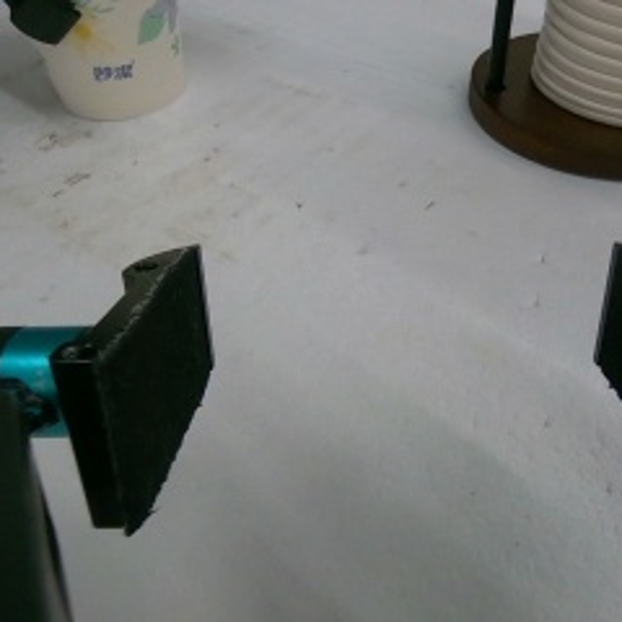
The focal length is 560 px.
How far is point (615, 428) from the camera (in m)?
0.136
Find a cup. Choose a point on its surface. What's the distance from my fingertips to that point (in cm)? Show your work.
Where the fingertips would meet: at (403, 353), depth ≈ 11.2 cm
Cup: at (115, 63), depth ≈ 21.3 cm
Ahead = object depth − fingertip depth = 21.3 − 11.2 = 10.1 cm
Right of the fingertips ≈ -10.2 cm
Down from the fingertips ≈ -10.3 cm
Distance = √(ahead² + right² + down²) = √(10.1² + (-10.2)² + (-10.3)²) = 17.7 cm
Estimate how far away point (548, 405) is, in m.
0.140
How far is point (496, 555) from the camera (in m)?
0.116
